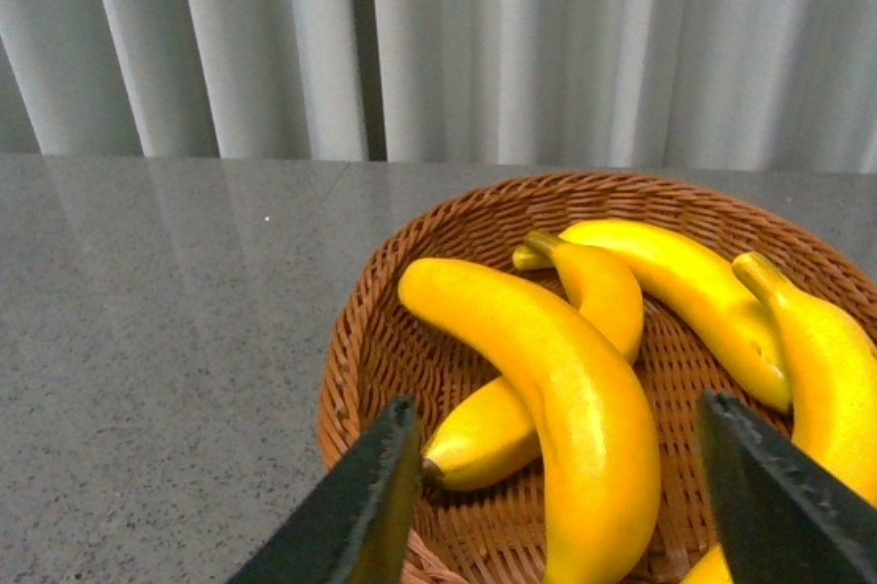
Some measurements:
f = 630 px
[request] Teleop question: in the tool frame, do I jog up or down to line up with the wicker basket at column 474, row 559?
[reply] down
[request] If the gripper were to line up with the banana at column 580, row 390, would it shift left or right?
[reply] right
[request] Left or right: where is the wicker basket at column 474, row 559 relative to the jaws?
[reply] left
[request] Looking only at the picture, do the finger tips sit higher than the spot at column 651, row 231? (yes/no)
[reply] no
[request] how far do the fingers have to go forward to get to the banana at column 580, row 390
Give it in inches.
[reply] 3.9 inches
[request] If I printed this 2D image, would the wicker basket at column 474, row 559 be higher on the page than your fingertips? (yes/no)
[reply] no
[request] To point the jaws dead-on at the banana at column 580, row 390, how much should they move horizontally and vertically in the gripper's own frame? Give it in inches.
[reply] 1.0 inches to the right / 3.3 inches down
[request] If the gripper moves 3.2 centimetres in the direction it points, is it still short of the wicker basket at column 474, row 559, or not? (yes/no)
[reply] yes
